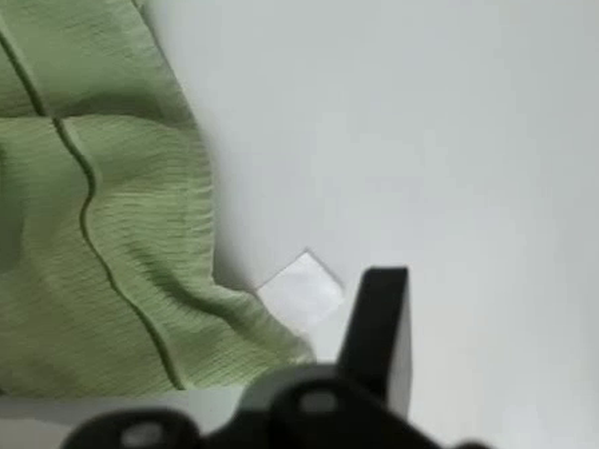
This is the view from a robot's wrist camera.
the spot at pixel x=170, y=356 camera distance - 562 mm
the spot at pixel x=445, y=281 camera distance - 571 mm
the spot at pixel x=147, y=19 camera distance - 591 mm
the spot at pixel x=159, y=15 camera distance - 591 mm
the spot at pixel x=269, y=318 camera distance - 577 mm
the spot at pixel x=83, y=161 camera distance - 569 mm
